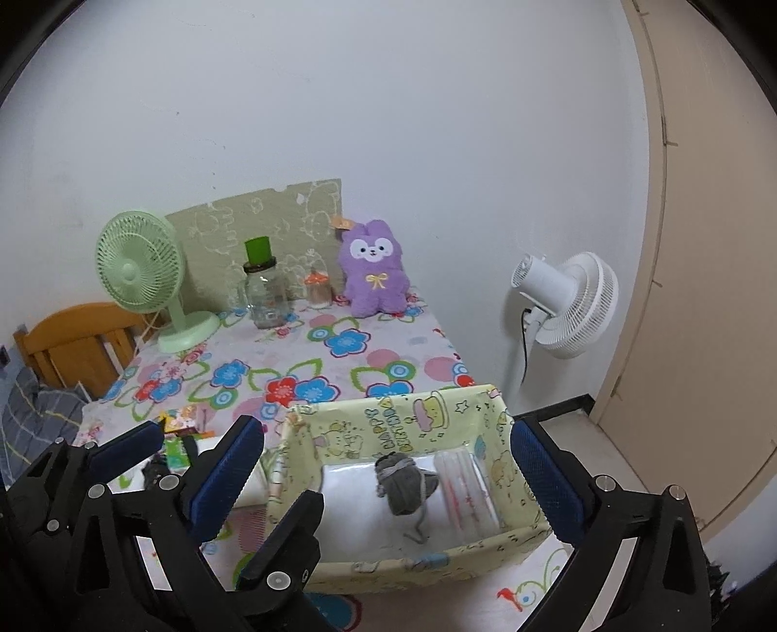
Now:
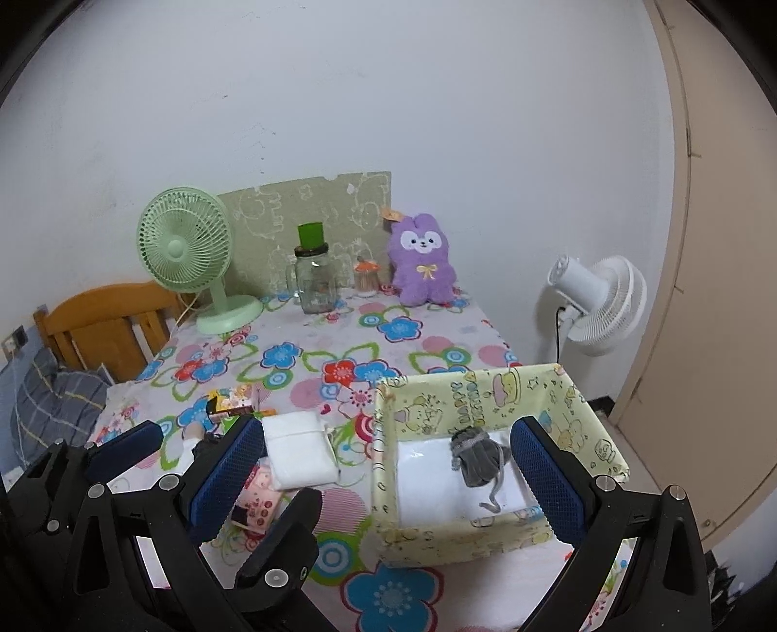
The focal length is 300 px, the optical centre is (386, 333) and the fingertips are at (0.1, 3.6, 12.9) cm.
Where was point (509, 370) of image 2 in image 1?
[434, 393]
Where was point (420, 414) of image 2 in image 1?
[339, 440]
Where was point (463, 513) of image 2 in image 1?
[387, 542]
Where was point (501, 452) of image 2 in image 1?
[424, 481]
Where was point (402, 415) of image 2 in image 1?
[321, 441]
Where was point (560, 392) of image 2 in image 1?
[493, 416]
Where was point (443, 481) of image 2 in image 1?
[367, 508]
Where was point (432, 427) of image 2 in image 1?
[355, 452]
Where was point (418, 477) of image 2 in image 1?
[341, 503]
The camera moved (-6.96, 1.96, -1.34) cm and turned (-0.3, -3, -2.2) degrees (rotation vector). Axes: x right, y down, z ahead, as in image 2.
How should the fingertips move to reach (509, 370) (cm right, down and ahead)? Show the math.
In image 1: (434, 393)
Lens distortion: too large to triangulate
Estimated depth ~ 27.9 cm
Right of the camera ~ 12.3 cm
Down from the camera ~ 3.7 cm
From the fingertips = (right, down, depth) - fingertips = (12.3, 3.7, 27.9) - (0.1, 3.6, 12.9) = (12.2, 0.1, 15.0) cm
Would closing now pinch that exact spot? no
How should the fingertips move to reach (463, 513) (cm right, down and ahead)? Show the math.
In image 1: (387, 542)
Lens distortion: too large to triangulate
Estimated depth ~ 23.9 cm
Right of the camera ~ 7.2 cm
Down from the camera ~ 16.9 cm
From the fingertips = (right, down, depth) - fingertips = (7.2, 16.9, 23.9) - (0.1, 3.6, 12.9) = (7.1, 13.3, 11.0) cm
Would closing now pinch that exact spot? no
